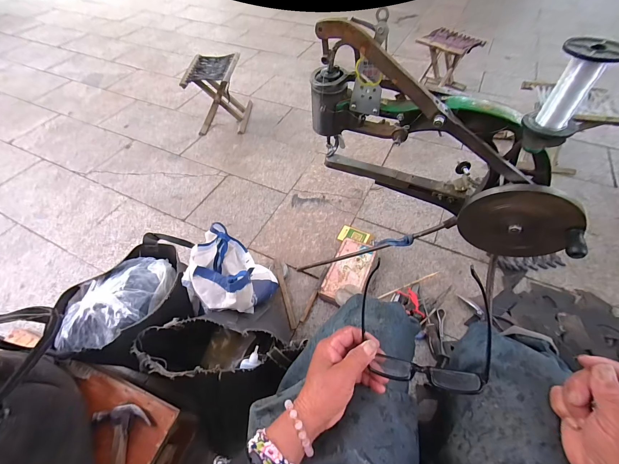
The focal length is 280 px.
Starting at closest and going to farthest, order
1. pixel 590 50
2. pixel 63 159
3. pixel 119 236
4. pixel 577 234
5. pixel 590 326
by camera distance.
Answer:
pixel 590 50, pixel 577 234, pixel 590 326, pixel 119 236, pixel 63 159

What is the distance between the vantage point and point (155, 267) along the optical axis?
69.2cm

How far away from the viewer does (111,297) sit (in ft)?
1.974

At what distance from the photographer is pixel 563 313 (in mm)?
718

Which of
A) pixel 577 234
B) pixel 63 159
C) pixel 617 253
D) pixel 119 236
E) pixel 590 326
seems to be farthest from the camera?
pixel 63 159

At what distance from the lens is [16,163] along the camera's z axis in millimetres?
1219

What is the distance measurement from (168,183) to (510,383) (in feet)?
3.944

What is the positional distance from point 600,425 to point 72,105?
2.068 meters

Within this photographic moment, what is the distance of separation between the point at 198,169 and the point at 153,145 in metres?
0.279

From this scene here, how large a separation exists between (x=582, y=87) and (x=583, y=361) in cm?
29.4

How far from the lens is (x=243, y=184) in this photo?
113.9 cm

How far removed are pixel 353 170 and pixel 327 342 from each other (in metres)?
0.341

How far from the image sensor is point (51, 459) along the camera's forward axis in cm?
40.3

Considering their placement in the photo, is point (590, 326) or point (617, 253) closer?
point (590, 326)

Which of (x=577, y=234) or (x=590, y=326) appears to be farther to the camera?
(x=590, y=326)

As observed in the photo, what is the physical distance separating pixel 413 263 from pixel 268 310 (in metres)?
0.481

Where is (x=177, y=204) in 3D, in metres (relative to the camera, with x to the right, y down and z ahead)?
(-0.504, -0.106, 1.075)

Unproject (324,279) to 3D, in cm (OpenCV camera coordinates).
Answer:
(4.5, 14.6, 85.8)

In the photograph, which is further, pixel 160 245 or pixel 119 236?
pixel 119 236

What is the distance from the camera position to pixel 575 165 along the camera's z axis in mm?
1010

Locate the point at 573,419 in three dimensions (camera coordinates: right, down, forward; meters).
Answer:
(0.278, 0.199, 0.296)

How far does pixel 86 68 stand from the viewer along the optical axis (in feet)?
5.377

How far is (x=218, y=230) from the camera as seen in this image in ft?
2.414
